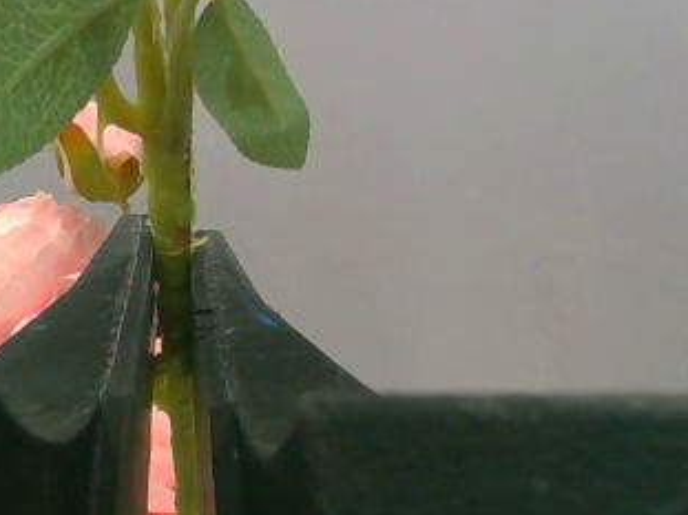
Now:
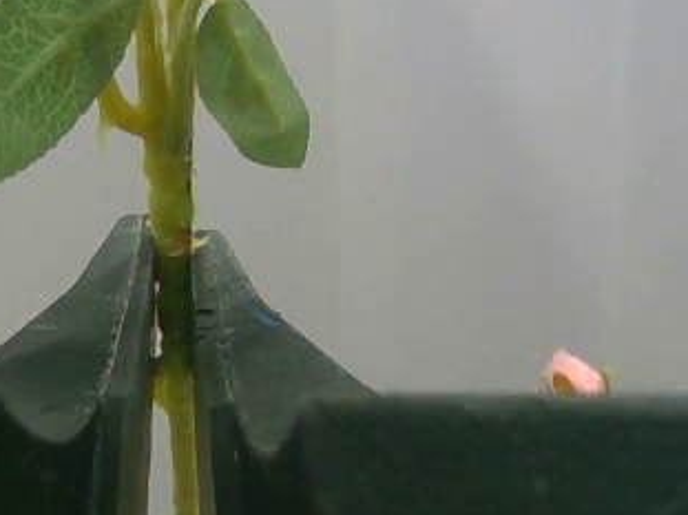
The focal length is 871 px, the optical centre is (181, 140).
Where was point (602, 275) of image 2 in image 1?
hidden
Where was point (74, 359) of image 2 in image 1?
on the gripper
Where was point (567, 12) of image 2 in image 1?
out of view
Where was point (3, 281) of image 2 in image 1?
out of view
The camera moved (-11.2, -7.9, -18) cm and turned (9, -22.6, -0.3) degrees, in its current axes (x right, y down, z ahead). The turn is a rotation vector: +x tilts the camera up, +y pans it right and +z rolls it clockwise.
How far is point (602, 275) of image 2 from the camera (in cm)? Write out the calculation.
In image 1: hidden, so can't triangulate
Depth by eye ≈ 71.0 cm
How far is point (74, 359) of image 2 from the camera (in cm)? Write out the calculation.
In image 1: it moves with the camera, so can't triangulate
Depth by eye ≈ 8.7 cm
